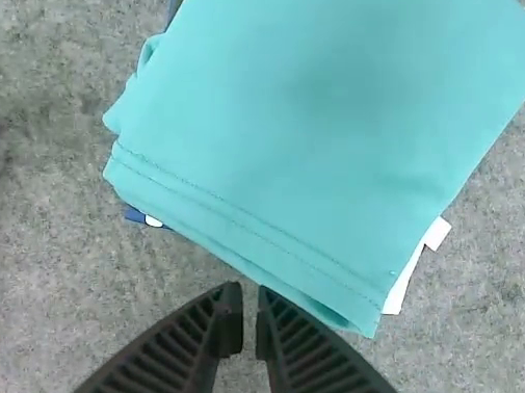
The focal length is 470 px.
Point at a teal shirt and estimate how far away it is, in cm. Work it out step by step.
Location: (329, 127)
Endpoints: (182, 3), (460, 188)
Size in the image = √((460 − 182)² + (188 − 3)²) = 334 px
Physical size ≈ 14.0 cm
Distance from the camera = focal length × physical size / size in the image = 470 × 14.0 / 334 = 19.7 cm
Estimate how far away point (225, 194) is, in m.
0.202
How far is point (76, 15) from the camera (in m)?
0.254
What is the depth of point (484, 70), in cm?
19.7
